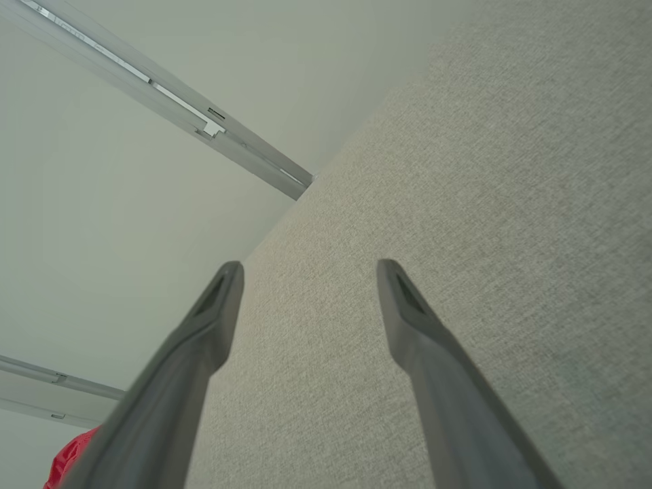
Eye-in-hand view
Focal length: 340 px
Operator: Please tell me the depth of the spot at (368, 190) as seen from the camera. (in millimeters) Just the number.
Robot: 301
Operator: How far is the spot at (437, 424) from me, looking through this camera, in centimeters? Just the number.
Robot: 6.7
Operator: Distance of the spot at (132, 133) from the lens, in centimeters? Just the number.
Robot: 63.2
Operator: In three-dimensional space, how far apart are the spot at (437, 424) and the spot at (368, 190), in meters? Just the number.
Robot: 0.249
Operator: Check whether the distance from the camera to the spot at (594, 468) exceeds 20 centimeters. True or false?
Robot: false
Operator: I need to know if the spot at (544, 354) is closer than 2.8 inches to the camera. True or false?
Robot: false
